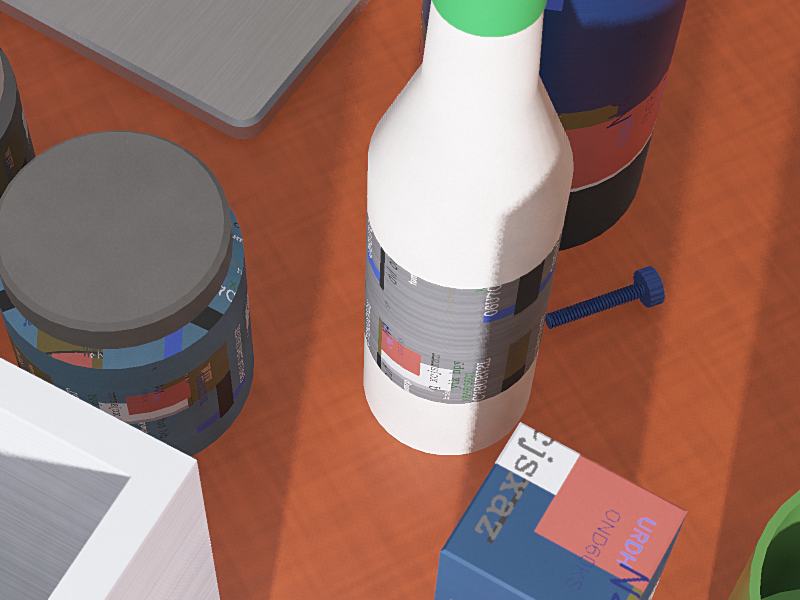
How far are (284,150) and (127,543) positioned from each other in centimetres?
33.5

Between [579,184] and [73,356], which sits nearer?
[73,356]

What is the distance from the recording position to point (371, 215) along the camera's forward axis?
53.3cm

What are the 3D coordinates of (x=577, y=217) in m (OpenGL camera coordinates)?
(0.065, 0.030, -0.654)

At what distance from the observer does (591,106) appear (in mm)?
593

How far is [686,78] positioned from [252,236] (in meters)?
0.185

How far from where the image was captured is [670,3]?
0.567 meters

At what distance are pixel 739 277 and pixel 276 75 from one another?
19.2cm

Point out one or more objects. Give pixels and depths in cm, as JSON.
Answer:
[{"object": "bolt", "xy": [640, 289], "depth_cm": 65.3}]

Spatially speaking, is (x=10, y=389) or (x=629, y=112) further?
(x=629, y=112)

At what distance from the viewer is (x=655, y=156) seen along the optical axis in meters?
0.694

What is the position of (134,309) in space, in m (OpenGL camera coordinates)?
(-0.080, -0.003, -0.540)

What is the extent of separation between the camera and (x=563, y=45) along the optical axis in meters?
0.563

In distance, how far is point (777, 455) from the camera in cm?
63.2

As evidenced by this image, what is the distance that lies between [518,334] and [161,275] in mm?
113

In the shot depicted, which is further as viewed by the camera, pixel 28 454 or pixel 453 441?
pixel 453 441

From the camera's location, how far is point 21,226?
1.815 ft

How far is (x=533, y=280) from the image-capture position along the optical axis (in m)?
0.540
